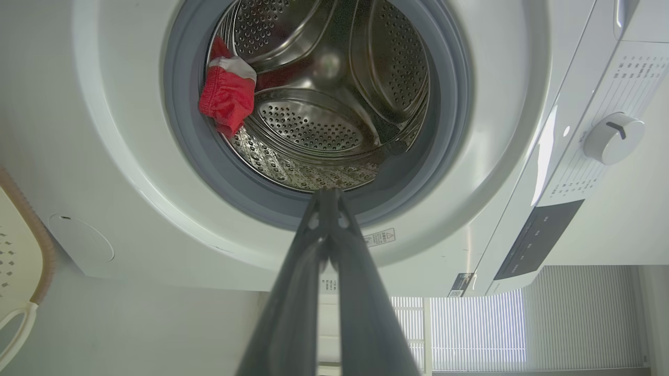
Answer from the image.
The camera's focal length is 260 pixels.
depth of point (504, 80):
26.1 cm.
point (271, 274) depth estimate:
42.2 cm.
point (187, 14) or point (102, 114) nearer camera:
Point (187, 14).
